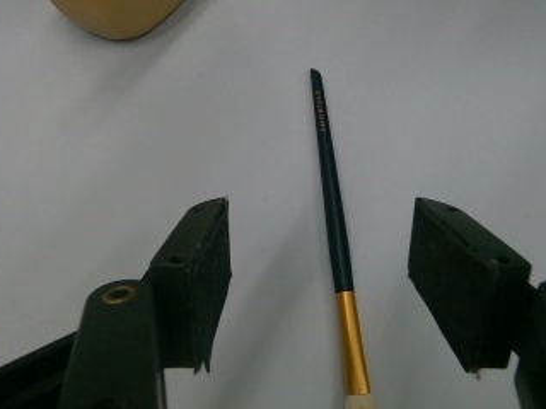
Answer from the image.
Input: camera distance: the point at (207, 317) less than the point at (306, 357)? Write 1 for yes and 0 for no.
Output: 1
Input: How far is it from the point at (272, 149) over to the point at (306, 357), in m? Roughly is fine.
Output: 0.09 m
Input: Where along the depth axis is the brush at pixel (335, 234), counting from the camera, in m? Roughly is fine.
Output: 0.15 m
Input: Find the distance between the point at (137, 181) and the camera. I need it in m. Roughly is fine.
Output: 0.17 m
